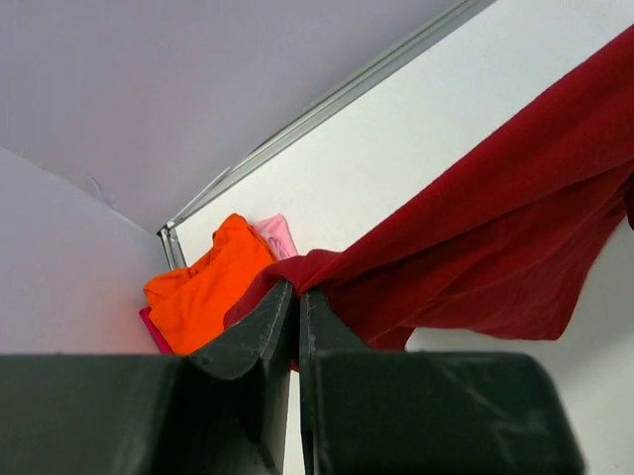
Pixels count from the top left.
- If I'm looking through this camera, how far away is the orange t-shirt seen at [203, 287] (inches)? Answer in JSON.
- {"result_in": 24.4}
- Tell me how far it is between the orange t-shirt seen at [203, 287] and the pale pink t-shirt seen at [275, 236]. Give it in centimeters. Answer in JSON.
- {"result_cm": 15.0}
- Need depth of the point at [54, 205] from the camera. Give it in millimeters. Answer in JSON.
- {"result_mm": 609}
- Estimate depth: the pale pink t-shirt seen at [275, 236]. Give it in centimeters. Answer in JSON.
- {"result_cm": 67.6}
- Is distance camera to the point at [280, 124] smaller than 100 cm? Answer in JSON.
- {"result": true}
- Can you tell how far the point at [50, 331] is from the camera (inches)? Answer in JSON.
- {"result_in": 18.2}
